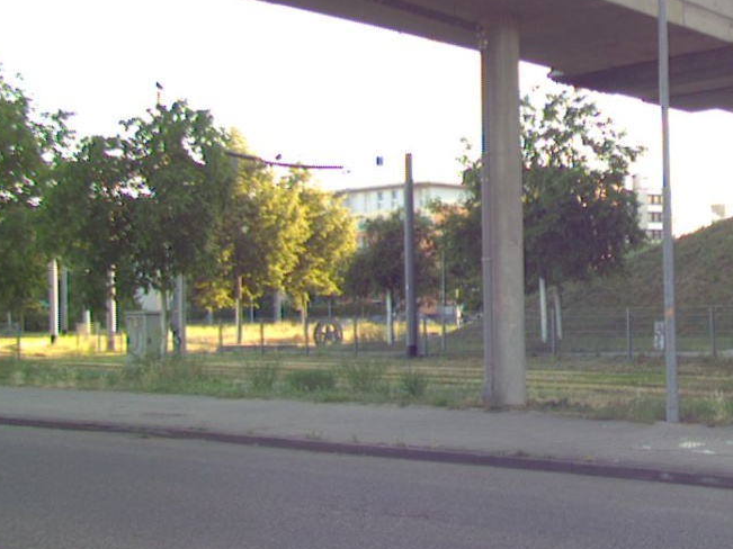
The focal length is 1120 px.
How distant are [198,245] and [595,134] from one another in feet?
47.2

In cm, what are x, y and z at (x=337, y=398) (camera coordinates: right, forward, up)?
(-42, 1835, -195)

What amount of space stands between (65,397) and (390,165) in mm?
15233

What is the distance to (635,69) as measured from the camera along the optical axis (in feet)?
67.8

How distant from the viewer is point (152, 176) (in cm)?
2462

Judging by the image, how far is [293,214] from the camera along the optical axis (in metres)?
61.0

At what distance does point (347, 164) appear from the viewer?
32.3 metres

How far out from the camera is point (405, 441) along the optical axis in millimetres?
13084

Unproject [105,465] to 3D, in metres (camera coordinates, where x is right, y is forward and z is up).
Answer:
(-2.70, 12.31, -1.96)

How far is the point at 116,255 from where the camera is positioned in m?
24.8

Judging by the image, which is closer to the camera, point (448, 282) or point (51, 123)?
point (51, 123)

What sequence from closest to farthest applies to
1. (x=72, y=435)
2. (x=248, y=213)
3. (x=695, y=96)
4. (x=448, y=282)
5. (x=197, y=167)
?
(x=72, y=435), (x=695, y=96), (x=197, y=167), (x=448, y=282), (x=248, y=213)

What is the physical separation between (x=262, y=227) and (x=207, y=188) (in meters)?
29.9

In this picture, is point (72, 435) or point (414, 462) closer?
point (414, 462)

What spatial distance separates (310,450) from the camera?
13.6 m

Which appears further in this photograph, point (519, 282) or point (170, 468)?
point (519, 282)

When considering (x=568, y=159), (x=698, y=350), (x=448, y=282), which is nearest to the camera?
(x=698, y=350)

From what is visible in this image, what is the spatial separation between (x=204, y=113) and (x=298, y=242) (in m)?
31.0

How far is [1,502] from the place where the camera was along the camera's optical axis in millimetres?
9869

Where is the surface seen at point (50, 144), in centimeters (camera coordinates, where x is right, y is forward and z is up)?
(-783, 2986, 316)

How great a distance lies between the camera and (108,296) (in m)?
24.9

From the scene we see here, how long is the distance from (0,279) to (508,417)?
17358 mm

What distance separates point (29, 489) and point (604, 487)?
5.20 meters
